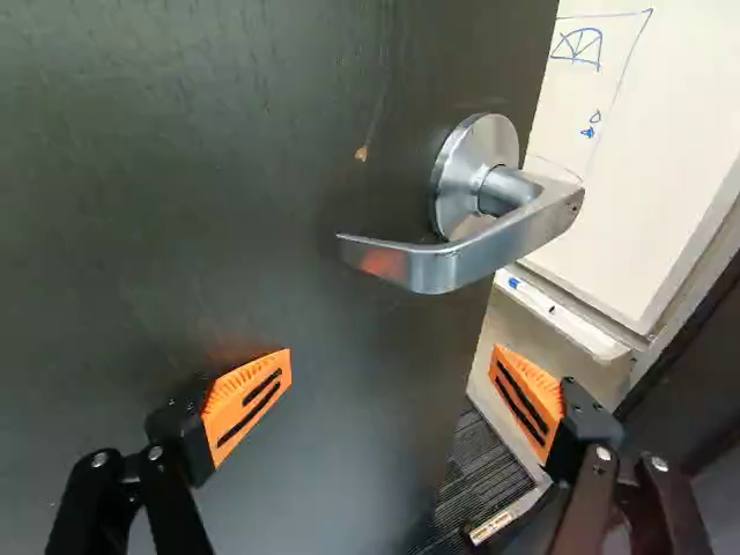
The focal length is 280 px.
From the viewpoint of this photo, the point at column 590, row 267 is 51.9cm away.
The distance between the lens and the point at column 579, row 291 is 54.6cm.
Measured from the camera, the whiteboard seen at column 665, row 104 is 35.7cm away.
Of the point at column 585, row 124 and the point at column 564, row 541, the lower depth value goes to the point at column 564, row 541.
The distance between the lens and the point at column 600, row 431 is 10.8cm.
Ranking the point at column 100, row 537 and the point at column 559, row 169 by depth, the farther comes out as the point at column 559, row 169.
